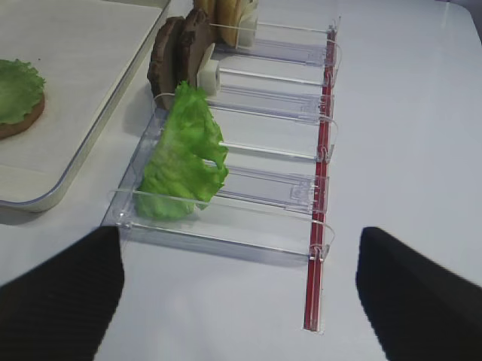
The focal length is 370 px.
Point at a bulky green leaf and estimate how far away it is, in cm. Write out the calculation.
Location: (182, 154)
Edge pixels: (155, 145), (228, 173)
Size in pixels = √((228 - 155)² + (173 - 145)²) = 78 px
Actual size ≈ 6.6 cm
Distance from the camera = focal length · actual size / size in pixels = 370 · 6.6 / 78 = 31.3 cm
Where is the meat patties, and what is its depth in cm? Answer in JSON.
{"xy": [165, 60], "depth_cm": 33.3}
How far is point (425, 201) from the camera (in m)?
0.34
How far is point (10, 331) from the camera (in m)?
0.07
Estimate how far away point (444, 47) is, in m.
0.49
